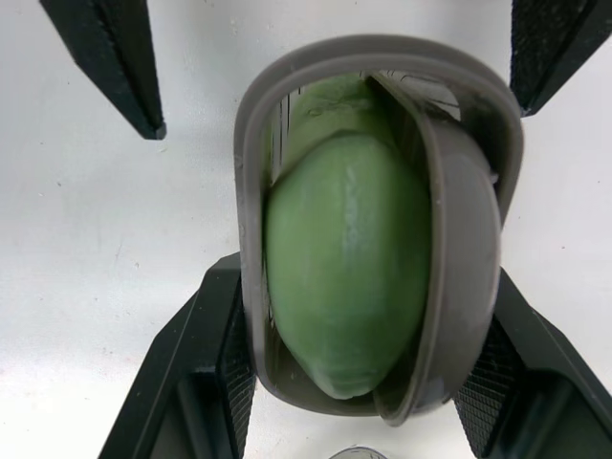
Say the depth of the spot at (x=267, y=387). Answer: That's 7.1 cm.
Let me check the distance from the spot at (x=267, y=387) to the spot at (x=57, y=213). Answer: Approximately 8.5 cm.
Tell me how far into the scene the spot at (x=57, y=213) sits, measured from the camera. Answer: Maybe 11.0 cm.
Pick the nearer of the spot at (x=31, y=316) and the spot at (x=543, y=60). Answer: Should be the spot at (x=543, y=60).
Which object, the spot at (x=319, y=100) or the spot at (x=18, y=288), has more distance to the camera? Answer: The spot at (x=18, y=288) sits farther back.
